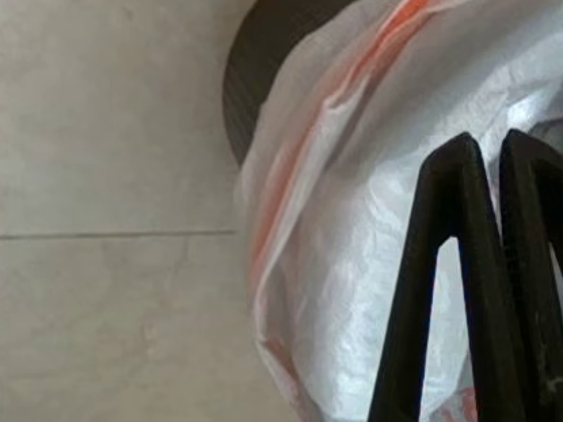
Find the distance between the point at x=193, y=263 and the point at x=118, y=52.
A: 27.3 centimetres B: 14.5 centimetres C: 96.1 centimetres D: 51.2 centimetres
B: 14.5 centimetres
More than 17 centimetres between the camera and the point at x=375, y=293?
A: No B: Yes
B: Yes
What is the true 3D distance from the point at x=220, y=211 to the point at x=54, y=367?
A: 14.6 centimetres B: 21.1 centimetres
A: 14.6 centimetres
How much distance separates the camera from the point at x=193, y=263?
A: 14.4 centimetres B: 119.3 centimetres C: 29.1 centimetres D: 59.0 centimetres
D: 59.0 centimetres
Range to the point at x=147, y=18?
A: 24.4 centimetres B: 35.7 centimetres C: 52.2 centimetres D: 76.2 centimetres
C: 52.2 centimetres
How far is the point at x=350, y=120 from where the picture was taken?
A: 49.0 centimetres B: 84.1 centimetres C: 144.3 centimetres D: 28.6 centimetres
D: 28.6 centimetres
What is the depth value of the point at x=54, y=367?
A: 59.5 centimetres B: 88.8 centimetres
A: 59.5 centimetres
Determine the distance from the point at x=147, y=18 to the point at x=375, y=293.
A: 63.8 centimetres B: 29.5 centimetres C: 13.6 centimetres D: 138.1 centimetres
B: 29.5 centimetres
